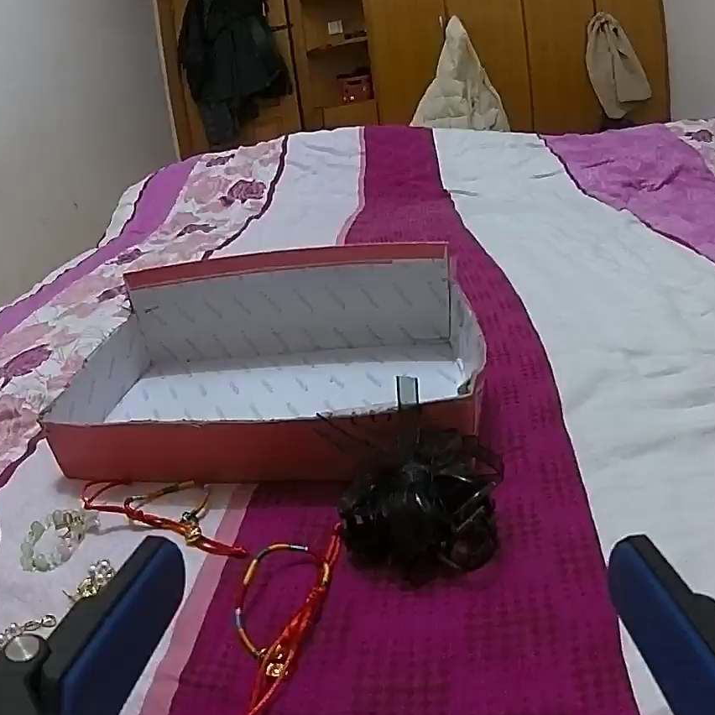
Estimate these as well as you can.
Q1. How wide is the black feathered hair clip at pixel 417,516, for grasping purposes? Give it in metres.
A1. 0.07 metres.

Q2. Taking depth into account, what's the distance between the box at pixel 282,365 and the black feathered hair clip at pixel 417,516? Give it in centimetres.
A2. 23 centimetres.

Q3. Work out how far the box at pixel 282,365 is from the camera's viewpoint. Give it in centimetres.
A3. 40 centimetres.

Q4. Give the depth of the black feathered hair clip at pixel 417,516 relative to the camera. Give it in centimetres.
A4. 22 centimetres.

